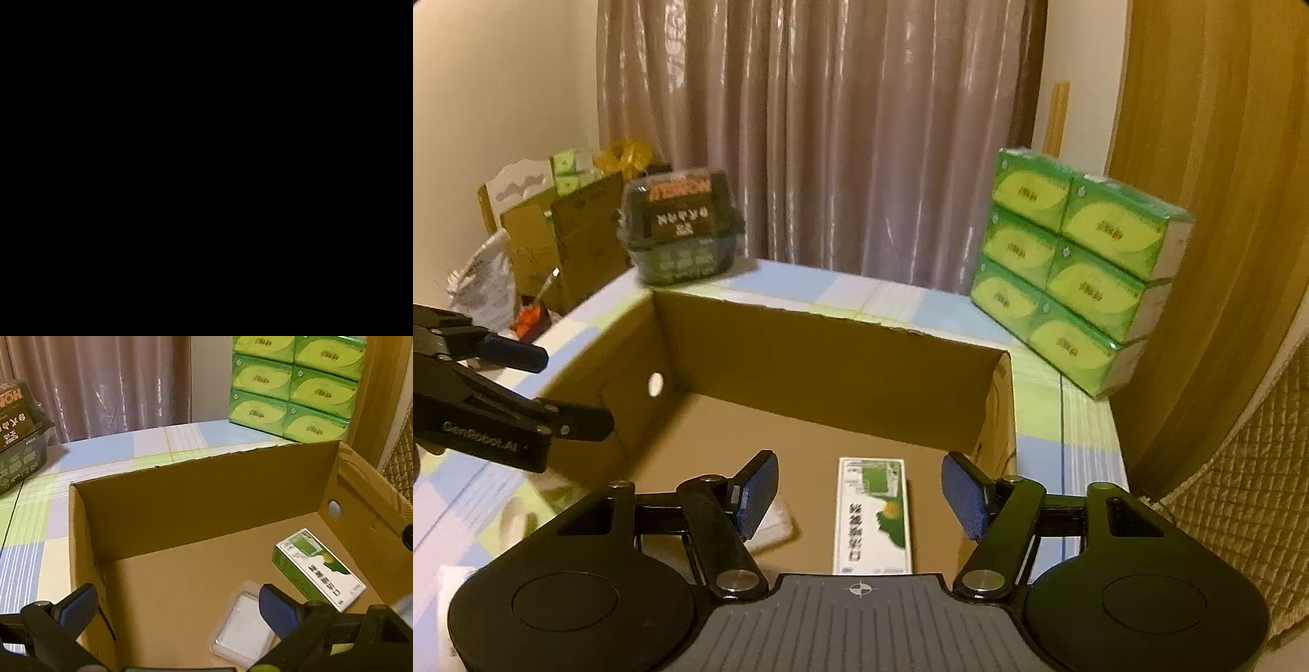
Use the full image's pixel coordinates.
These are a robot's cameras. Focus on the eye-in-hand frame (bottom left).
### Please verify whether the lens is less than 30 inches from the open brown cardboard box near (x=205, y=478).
Yes

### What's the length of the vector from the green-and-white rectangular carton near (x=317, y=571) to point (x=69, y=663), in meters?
0.30

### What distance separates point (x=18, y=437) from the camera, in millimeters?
416

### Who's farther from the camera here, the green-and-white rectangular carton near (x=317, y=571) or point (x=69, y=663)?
green-and-white rectangular carton near (x=317, y=571)

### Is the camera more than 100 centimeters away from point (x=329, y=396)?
No

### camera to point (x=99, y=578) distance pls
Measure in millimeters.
299

